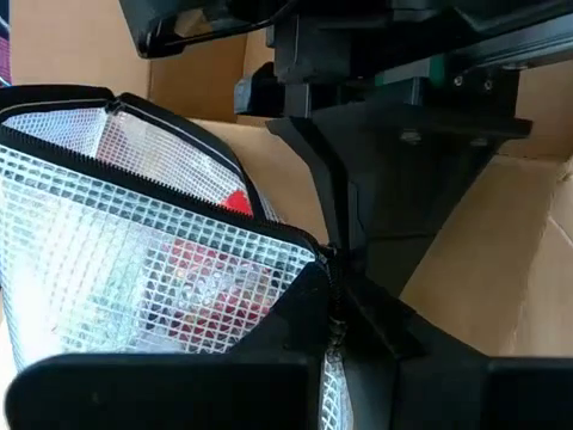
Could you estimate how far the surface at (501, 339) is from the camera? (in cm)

17.3

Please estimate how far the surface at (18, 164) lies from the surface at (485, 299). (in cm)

19.6

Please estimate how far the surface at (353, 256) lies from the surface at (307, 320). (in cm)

6.5

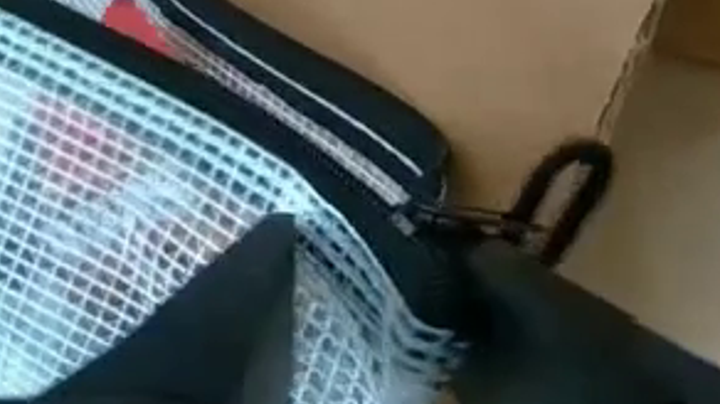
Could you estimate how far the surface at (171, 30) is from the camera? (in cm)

16.1

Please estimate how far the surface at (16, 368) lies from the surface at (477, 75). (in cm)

9.5

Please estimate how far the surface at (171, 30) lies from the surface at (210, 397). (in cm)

11.6

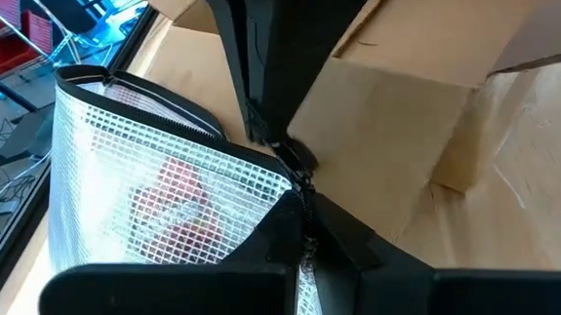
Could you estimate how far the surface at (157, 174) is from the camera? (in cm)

13.4

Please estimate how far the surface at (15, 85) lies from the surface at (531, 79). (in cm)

443.5

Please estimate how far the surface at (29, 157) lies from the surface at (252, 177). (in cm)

281.2

